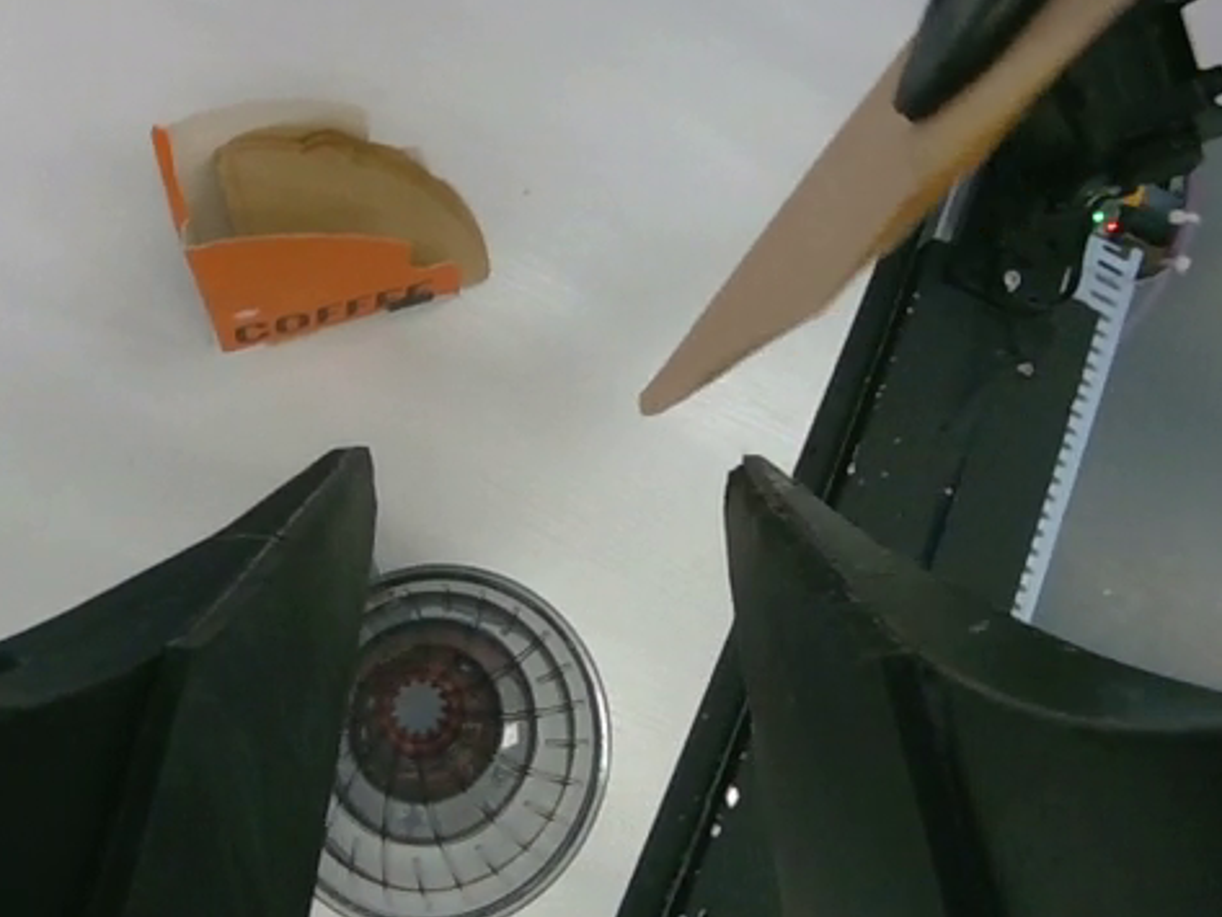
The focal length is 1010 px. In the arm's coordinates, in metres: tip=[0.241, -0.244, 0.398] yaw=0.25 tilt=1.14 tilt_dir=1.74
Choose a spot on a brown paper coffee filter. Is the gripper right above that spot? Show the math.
Brown paper coffee filter: pixel (890, 169)
Where the gripper would land: (439, 581)
Gap right in the picture ~ 0.040 m
Gap up in the picture ~ 0.036 m
Picture right, in the arm's axes = (cos(yaw), sin(yaw)) = (cos(0.25), sin(0.25)) = (0.969, 0.247)
Picture up, in the arm's axes = (-sin(yaw), cos(yaw)) = (-0.247, 0.969)
Move = gap right * picture right + gap up * picture up = 0.040 * (0.969, 0.247) + 0.036 * (-0.247, 0.969) = (0.030, 0.045) m
New position = tip + move = (0.241, -0.244) + (0.030, 0.045) = (0.271, -0.199) m
Distance to move = sqrt(0.030**2 + 0.045**2) = 0.054 m
Lined up (within 0.02 m)? 0.054 >= 0.02, so no
